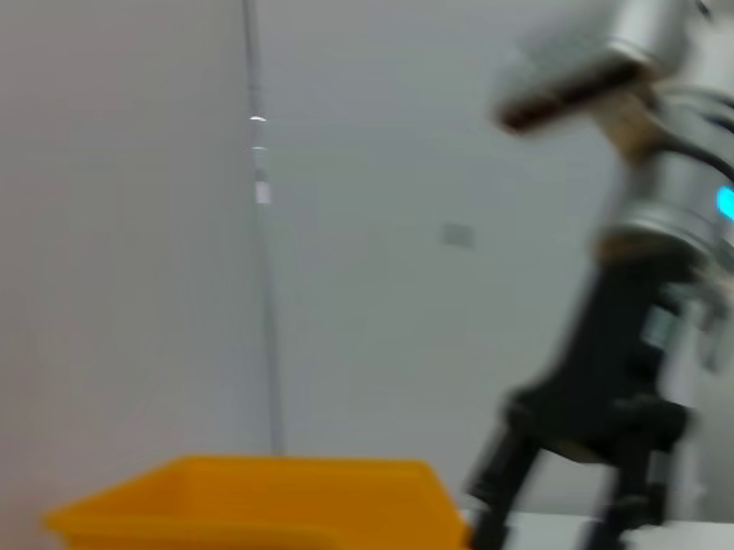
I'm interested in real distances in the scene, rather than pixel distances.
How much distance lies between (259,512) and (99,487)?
0.509 ft

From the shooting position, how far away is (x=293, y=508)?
60.3 centimetres

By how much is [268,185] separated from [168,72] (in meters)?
0.17

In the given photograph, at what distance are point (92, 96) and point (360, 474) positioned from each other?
1.158ft

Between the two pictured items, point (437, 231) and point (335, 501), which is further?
point (437, 231)

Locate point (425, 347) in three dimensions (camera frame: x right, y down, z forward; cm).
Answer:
(5.5, 6.9, 89.5)

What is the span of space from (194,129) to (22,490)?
353 millimetres

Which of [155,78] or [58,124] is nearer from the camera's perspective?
[58,124]

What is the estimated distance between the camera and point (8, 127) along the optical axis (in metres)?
0.64

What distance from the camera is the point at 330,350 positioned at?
927mm

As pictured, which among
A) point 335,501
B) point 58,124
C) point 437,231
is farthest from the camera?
point 437,231

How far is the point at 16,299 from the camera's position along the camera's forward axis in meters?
0.63

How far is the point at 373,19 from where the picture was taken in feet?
2.94

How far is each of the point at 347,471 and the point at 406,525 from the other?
4.9 cm

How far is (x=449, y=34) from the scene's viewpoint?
2.861 feet

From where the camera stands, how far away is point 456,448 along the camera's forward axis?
890 millimetres

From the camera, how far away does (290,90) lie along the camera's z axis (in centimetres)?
92.6

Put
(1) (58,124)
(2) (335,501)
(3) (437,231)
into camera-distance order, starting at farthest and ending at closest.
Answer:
(3) (437,231) > (1) (58,124) > (2) (335,501)

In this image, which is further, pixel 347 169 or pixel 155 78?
pixel 347 169

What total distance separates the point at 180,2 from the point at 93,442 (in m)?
0.39

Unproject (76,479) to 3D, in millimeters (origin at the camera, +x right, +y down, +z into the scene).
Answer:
(-210, 148, 678)

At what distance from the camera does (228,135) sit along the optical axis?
0.89 m

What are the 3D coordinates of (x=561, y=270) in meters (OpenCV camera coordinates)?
(0.174, -0.004, 0.848)
